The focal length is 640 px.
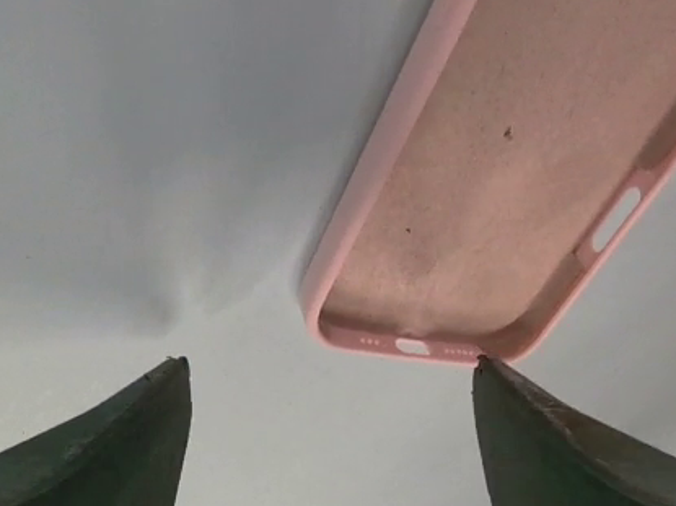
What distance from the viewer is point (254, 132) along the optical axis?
0.439 feet

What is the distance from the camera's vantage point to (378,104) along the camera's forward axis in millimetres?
138

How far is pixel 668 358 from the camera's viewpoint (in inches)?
9.09

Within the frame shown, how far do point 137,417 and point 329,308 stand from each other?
67 mm

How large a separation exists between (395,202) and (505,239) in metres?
0.037

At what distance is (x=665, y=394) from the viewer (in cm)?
24.6

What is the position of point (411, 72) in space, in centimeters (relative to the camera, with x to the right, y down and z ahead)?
(1.5, -3.7, 13.4)

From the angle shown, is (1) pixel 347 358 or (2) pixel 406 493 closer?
(1) pixel 347 358

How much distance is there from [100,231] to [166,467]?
5.2 centimetres

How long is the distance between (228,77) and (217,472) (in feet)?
0.410

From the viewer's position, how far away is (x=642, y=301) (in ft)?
0.675

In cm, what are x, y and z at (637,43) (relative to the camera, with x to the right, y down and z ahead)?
(6.8, -4.8, 14.7)

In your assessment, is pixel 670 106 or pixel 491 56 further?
pixel 670 106

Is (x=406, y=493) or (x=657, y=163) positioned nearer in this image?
(x=657, y=163)

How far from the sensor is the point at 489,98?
14.5 cm

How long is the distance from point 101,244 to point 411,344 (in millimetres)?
87

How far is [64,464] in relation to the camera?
8.5 centimetres

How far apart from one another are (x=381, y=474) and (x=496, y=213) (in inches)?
4.28

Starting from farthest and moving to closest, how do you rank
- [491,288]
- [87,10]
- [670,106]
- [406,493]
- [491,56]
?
[406,493]
[491,288]
[670,106]
[491,56]
[87,10]

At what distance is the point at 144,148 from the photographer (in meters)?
0.129

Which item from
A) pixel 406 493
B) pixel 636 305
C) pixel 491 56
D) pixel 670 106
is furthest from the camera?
pixel 406 493

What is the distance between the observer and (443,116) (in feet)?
0.473

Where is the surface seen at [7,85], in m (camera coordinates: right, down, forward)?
(-0.059, -0.030, 0.115)
